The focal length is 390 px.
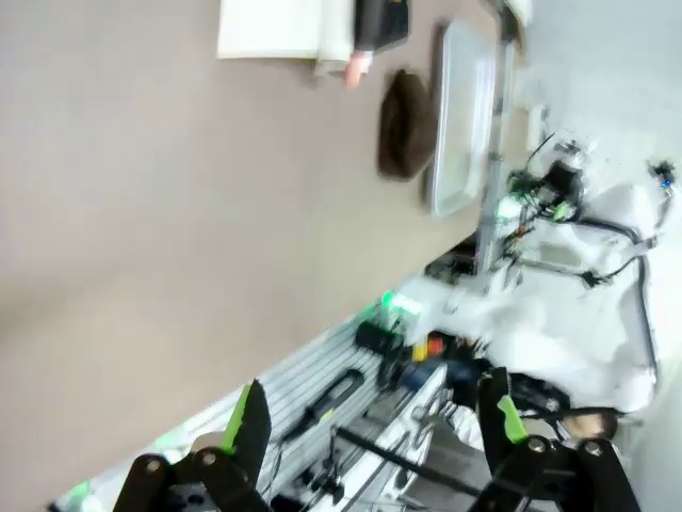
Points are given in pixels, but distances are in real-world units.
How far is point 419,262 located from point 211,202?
1.661 ft

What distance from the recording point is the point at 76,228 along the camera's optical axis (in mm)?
230

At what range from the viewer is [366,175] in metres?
0.517

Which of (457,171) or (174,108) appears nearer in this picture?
(174,108)

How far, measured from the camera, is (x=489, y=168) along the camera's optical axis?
192.8 cm

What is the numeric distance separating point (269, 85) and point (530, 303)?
84.3 centimetres

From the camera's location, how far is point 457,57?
0.668 metres

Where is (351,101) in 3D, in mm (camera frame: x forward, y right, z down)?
(448, 12, -195)

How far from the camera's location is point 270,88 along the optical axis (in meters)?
0.342

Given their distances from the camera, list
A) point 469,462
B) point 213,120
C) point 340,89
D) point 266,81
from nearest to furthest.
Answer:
point 213,120, point 266,81, point 340,89, point 469,462

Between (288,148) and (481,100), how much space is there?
24.73 inches

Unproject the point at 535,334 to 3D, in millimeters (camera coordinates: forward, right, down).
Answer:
(811, 449, 168)

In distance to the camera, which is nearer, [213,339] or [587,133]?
[213,339]

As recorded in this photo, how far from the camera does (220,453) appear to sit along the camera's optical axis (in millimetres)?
88

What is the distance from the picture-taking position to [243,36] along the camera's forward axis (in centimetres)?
27.8

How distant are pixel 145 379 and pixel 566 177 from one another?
692 mm

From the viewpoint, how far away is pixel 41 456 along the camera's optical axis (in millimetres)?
220

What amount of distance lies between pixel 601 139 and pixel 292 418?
333.1 centimetres

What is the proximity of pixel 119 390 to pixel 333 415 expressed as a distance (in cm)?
68.1

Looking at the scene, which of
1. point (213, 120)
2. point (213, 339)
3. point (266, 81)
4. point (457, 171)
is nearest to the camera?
point (213, 120)

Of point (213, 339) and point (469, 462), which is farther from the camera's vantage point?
point (469, 462)

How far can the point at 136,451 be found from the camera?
307 mm

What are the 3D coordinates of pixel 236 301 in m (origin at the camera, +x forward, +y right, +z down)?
(0.381, -0.106, 0.040)
